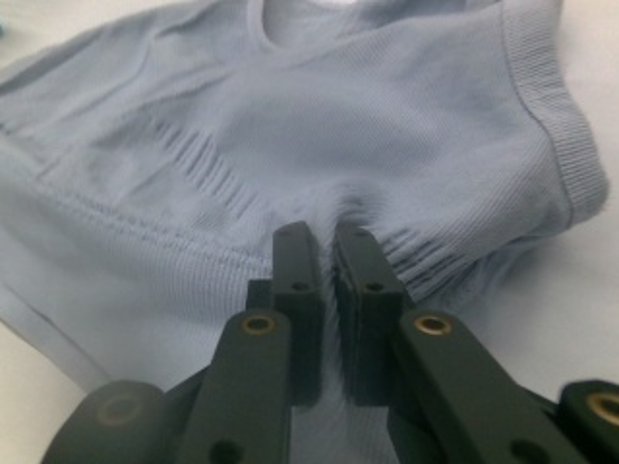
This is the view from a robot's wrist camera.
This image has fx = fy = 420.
- Depth check: which is nearer the camera, the spot at pixel [324, 387] or the spot at pixel [366, 217]?
= spot at pixel [324, 387]
- Where along the depth axis is the spot at pixel [476, 99], counting from the camera (millimetres)? Roughly is fine. Number only.
= 162
- Need depth of the spot at pixel [505, 277] from the camera. (in millimetres) Roughly is fine. Number only.
= 139
- Give me the depth of the spot at pixel [173, 377]. (in millimetres) Roughly is fine. Number only.
= 115
- Is the distance from the camera to the spot at pixel [517, 412] greater than the distance to the spot at pixel [610, 153]?
= no
- I'm wondering how far the spot at pixel [517, 412] is from the spot at pixel [173, 377]. (in millimetres) Roughly is fine. Number only.
= 90
